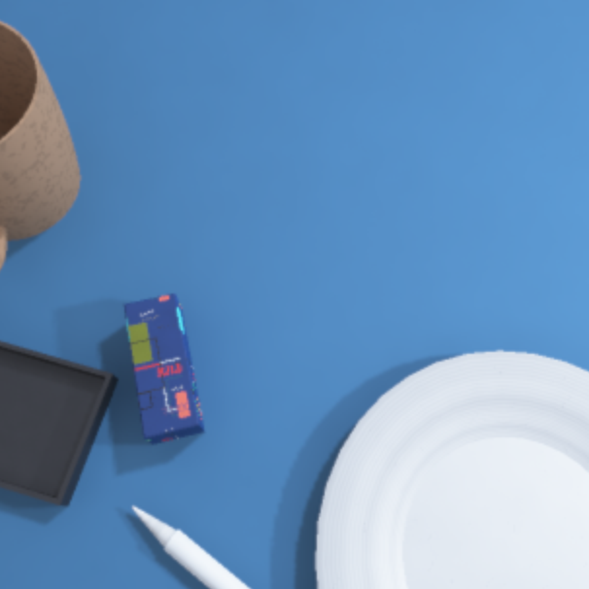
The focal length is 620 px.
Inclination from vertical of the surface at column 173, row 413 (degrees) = 90
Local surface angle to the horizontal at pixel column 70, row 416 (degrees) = 0
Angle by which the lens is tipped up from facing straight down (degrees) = 20
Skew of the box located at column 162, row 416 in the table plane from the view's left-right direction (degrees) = 76
